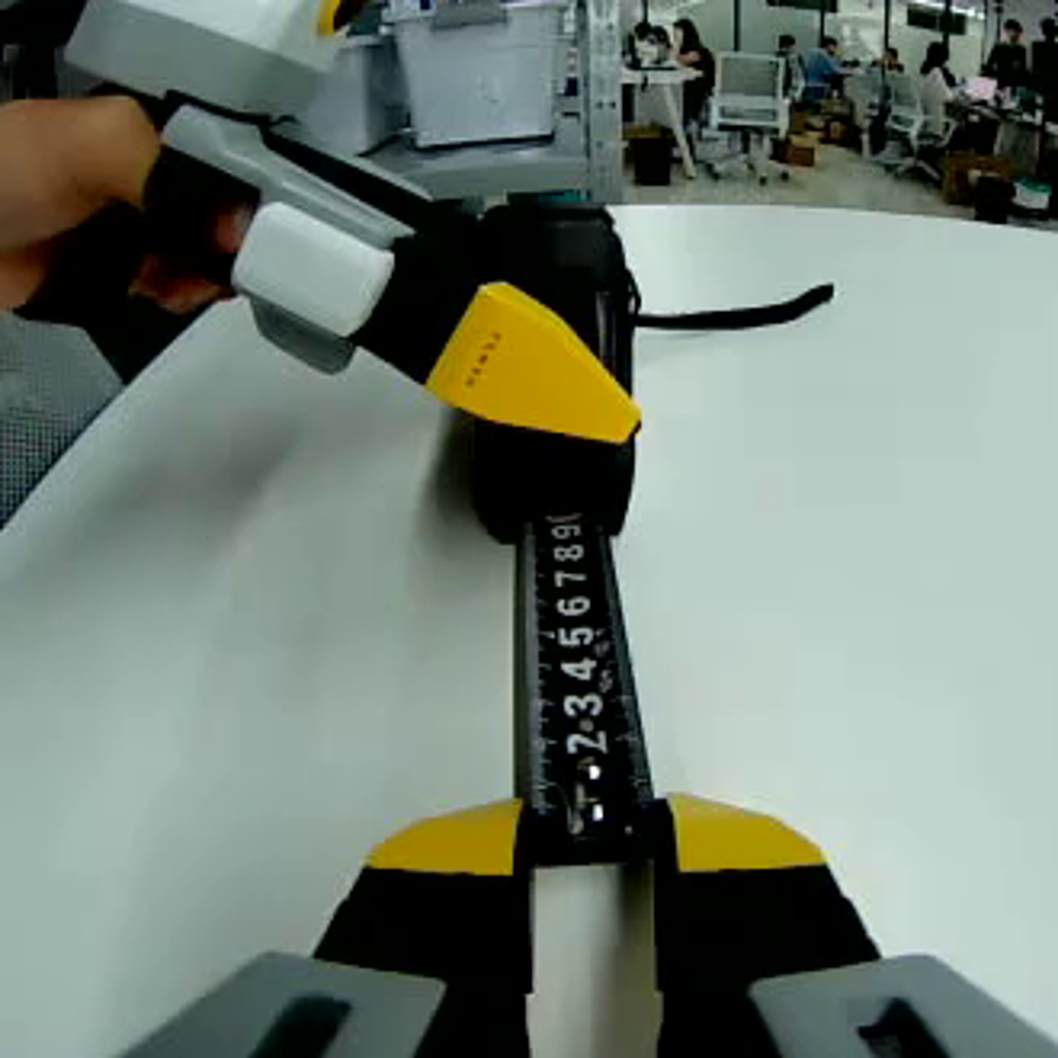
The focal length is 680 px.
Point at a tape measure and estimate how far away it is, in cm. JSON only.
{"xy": [585, 780], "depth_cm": 11.8}
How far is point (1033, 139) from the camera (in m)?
3.504
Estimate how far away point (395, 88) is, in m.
1.159
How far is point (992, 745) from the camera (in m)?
0.130
